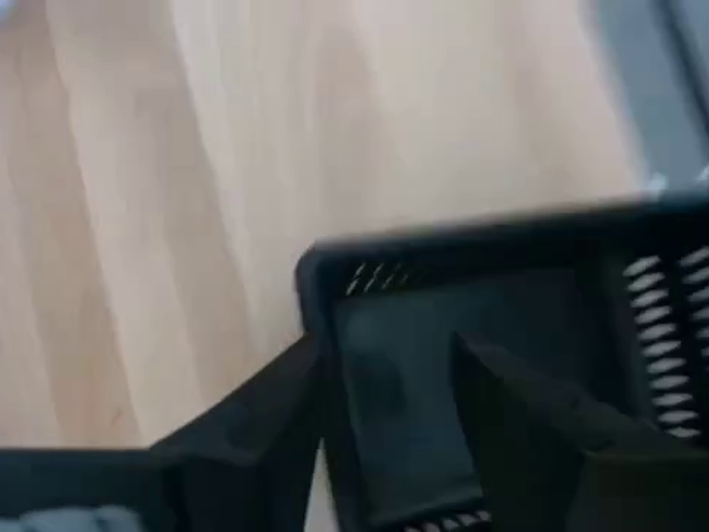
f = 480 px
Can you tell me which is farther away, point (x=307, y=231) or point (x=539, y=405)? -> point (x=307, y=231)
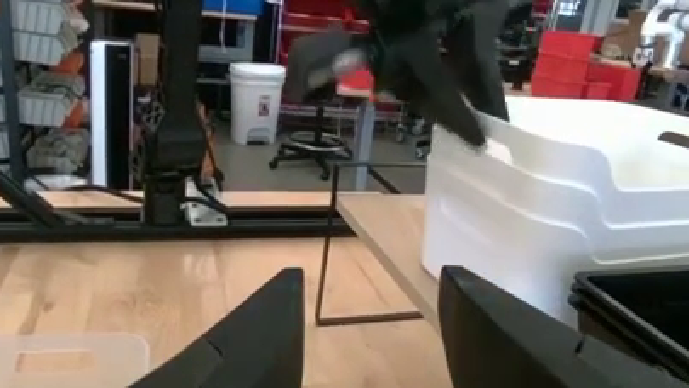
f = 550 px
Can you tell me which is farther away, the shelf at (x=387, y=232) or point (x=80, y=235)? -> point (x=80, y=235)
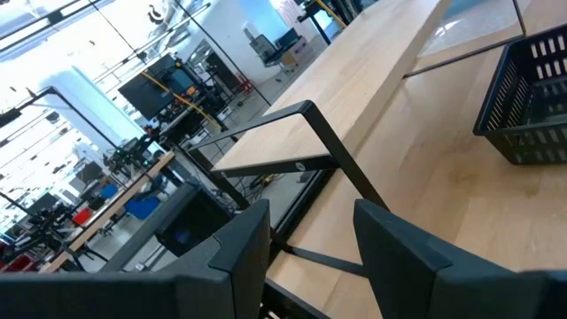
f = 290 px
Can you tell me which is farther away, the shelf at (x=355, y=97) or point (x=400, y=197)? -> point (x=400, y=197)
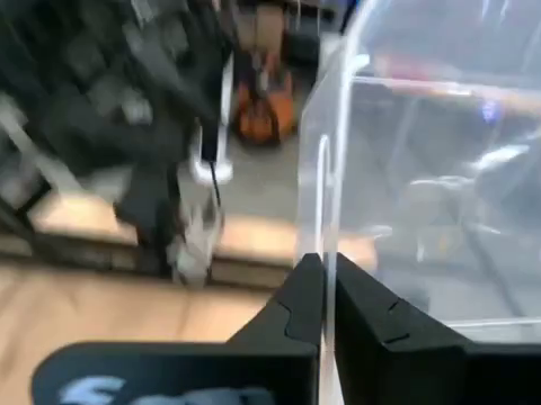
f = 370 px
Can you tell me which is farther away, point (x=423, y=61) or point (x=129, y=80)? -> point (x=129, y=80)
